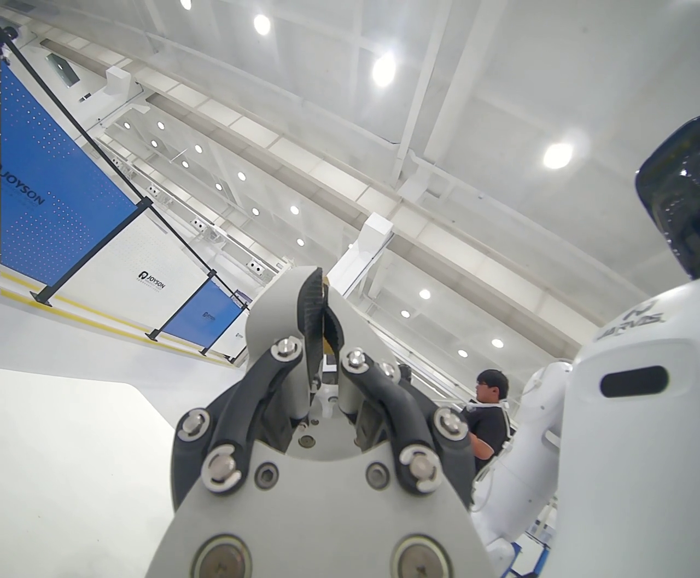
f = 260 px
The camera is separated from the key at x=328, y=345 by thirteen centimetres.
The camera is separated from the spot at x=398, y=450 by seven centimetres.
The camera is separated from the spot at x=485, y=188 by four hundred thirteen centimetres.
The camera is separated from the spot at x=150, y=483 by forty-one centimetres.
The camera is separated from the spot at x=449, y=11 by two hundred fifty-one centimetres.
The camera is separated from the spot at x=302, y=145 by five hundred ninety centimetres.
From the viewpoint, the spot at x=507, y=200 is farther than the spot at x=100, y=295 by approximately one hundred eighty-five centimetres.
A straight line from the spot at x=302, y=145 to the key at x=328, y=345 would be six hundred seventy-two centimetres long.
